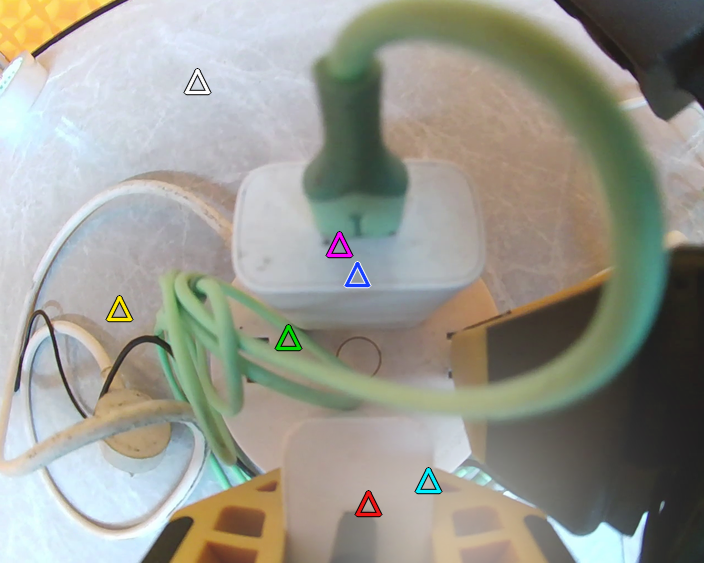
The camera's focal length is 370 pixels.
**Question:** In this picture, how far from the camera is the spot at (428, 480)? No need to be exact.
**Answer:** It's 6cm away.

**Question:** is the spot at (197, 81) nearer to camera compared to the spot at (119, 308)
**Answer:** no

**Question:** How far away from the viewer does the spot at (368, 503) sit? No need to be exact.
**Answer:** The camera is 6cm from the spot at (368, 503).

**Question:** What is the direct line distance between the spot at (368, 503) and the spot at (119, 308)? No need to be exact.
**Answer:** Approximately 16cm.

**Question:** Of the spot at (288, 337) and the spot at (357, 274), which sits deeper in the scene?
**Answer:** My answer is the spot at (288, 337).

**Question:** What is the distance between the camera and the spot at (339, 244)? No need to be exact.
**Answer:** I'd estimate 7cm.

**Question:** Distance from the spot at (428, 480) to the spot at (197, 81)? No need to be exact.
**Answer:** That's roughly 23cm.

